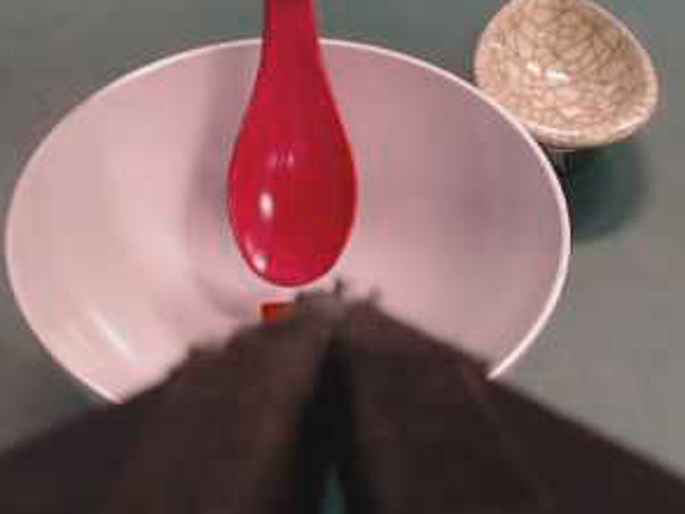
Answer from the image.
**Please estimate how far pixel [122, 473] lies from the bowl at [115, 220]. Spell it out.**
three hundred sixty-one millimetres

**Estimate the camera's range to the dish at [566, 64]. Spell it out.**
five hundred twelve millimetres

**what is distance of the bowl at [115, 220] to the camera
Spell it out.**
four hundred thirty-two millimetres

**I'd like the distance from the camera to pixel [188, 188]. Spell it out.**
four hundred forty-seven millimetres

**Along the viewing direction, how far away is pixel [15, 410]? Spell it out.**
four hundred twenty-eight millimetres

**Given pixel [403, 426] and pixel [384, 199], return the one closer to the camera.**
pixel [403, 426]

**Check whether pixel [122, 473] lies at a greater depth than pixel [403, 5].**
no

